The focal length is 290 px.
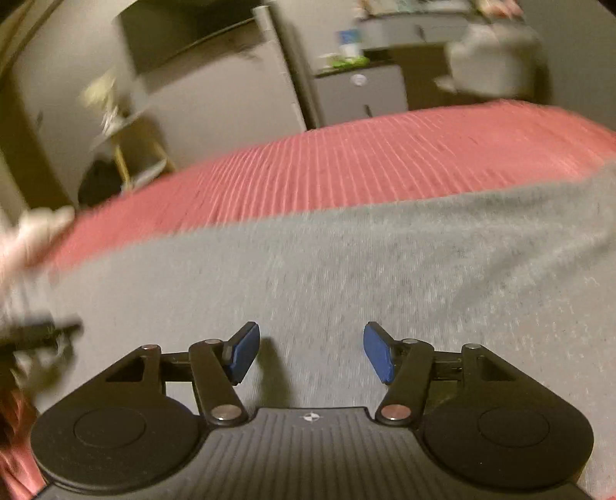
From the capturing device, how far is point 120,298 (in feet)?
0.81

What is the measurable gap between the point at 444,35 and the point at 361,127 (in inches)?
48.90

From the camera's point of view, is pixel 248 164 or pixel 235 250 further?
pixel 248 164

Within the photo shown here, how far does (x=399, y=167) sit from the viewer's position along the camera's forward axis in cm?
30.4

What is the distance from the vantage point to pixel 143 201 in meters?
0.49

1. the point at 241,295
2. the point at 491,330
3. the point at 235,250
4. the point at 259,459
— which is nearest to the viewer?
the point at 259,459

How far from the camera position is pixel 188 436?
0.152 ft

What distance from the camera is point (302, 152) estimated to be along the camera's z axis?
41.9cm

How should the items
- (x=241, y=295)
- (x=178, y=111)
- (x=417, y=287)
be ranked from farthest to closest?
(x=178, y=111) > (x=241, y=295) > (x=417, y=287)

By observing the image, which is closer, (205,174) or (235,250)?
(235,250)

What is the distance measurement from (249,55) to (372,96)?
0.87 meters

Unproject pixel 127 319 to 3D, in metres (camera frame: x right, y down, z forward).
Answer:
(-0.170, 0.055, 0.220)

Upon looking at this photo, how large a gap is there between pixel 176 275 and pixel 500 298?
264 mm

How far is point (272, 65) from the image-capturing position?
4.578 feet

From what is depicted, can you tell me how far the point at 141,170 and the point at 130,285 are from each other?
205.8 centimetres

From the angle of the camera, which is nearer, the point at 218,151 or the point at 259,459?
the point at 259,459

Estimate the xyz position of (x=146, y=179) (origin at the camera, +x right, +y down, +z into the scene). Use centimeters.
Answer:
(-115.6, -55.5, 170.3)

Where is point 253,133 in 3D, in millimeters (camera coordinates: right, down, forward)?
(-401, -859, 1800)

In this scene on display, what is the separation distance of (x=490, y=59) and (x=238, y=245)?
1.41 m

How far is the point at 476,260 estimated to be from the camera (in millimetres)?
175

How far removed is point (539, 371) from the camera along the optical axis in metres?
0.11

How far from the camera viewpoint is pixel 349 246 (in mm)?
219

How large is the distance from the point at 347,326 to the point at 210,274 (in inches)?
5.17
